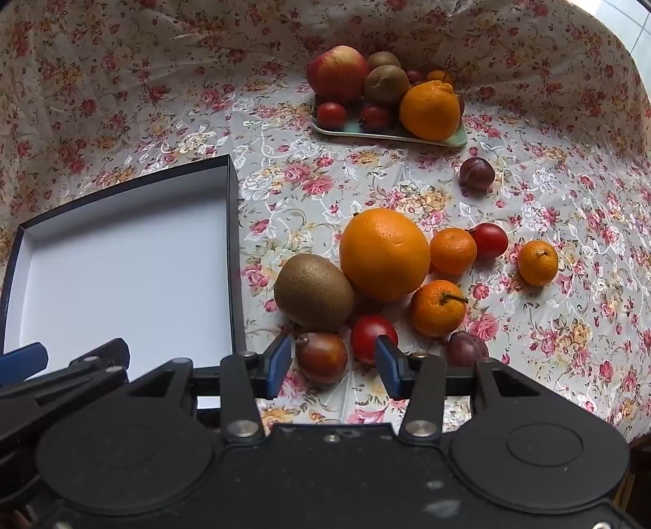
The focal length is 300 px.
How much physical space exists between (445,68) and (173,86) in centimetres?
38.6

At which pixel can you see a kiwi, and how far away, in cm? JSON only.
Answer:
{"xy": [313, 291], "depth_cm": 19.9}

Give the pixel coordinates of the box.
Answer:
[234,227]

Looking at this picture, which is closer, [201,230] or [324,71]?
[201,230]

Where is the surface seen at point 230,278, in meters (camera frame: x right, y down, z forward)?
(-0.074, 0.008, 0.207)

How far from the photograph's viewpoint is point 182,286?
24.2cm

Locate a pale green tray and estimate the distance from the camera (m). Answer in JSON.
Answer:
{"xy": [390, 134], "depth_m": 0.318}

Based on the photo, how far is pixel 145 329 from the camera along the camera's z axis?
0.740 ft

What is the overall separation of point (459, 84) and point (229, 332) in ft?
1.428

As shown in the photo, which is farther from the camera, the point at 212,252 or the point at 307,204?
the point at 307,204

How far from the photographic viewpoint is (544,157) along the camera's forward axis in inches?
12.53

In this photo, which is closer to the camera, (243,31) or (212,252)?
(212,252)

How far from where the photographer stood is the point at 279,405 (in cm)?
20.6

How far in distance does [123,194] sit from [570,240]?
19.25 inches

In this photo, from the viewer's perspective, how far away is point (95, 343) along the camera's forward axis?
0.217 m

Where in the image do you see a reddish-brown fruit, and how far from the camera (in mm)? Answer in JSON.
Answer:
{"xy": [321, 356], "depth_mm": 195}

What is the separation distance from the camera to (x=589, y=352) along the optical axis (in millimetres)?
214

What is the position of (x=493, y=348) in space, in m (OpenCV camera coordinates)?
(0.133, 0.068, 0.223)

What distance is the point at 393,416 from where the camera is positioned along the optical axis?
0.641ft

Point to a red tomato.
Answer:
(372, 335)

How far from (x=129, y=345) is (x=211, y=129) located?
27.1cm

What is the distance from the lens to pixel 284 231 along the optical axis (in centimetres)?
26.8

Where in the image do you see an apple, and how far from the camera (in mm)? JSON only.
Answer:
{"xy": [337, 73], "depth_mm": 287}
